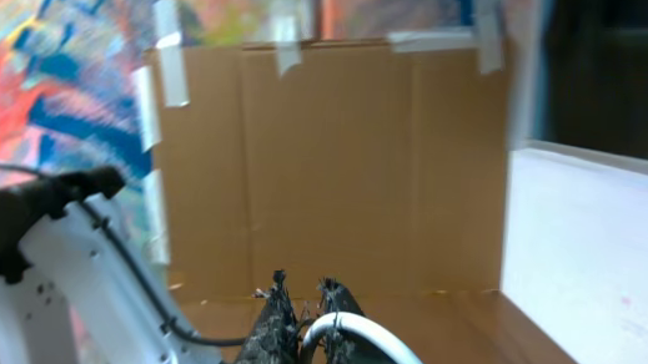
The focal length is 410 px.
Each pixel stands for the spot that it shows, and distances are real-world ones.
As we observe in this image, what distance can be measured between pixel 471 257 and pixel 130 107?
34.04 inches

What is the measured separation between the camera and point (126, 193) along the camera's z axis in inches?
35.63

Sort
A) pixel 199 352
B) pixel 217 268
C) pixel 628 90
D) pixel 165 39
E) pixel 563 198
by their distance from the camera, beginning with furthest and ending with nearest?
pixel 217 268, pixel 165 39, pixel 563 198, pixel 628 90, pixel 199 352

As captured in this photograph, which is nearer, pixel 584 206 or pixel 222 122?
pixel 584 206

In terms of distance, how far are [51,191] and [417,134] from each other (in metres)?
0.780

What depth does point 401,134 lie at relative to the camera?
3.028 feet

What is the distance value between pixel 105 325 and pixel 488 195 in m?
0.877

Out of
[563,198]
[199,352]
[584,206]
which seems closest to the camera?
[199,352]

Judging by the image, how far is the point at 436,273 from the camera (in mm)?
1000

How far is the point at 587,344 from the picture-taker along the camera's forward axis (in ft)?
2.411

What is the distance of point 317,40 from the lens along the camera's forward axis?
87.3 centimetres

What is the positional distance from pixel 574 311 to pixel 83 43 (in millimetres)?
1112

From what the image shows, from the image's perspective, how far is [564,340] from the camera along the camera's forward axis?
79.2 cm

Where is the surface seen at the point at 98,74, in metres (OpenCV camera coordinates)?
(-0.495, -0.237, 0.847)

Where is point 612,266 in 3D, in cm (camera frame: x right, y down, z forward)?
(46.1, 13.5, 67.9)

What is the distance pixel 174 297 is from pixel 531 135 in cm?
90.9

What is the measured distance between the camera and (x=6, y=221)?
0.837 feet

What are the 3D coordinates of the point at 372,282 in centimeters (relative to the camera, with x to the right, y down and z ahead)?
(11.5, 24.2, 99.1)

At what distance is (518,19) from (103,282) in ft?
3.105

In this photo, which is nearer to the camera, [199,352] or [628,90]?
[199,352]

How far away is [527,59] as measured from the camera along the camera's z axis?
2.984ft

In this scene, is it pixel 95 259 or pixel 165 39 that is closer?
pixel 95 259

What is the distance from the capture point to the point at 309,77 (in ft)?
2.905
